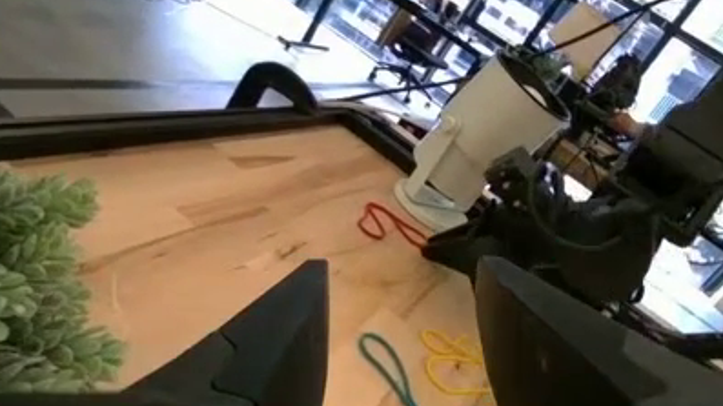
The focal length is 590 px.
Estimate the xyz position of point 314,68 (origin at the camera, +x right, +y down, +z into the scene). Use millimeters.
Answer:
(-354, -1010, 4385)

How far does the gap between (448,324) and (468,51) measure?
415.8 cm

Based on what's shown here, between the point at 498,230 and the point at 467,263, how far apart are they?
1.77 inches

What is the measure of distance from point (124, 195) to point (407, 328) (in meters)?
0.232

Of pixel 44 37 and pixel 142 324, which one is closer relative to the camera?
pixel 142 324

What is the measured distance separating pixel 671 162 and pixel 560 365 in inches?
18.03

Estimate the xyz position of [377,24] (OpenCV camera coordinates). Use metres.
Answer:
(0.130, -1.410, 4.612)

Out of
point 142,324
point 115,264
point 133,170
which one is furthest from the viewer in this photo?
point 133,170

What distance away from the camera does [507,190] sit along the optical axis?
1.723ft

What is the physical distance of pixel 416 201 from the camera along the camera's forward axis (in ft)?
2.242

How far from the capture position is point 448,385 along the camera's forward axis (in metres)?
0.432

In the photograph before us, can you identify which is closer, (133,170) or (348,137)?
(133,170)

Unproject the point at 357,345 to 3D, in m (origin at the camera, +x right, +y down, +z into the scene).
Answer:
(-0.003, 0.098, 0.413)

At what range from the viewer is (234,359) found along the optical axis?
0.068m

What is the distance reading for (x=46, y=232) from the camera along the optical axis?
16.4 centimetres

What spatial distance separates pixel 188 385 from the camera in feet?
0.204

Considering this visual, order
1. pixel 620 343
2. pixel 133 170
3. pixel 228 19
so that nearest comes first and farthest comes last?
pixel 620 343
pixel 133 170
pixel 228 19

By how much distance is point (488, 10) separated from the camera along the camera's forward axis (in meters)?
4.330

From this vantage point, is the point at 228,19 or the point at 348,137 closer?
the point at 348,137

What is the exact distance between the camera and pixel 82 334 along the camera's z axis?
0.166 metres

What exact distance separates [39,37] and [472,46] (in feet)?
9.711

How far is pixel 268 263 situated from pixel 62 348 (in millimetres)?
280

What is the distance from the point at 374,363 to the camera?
1.324 ft
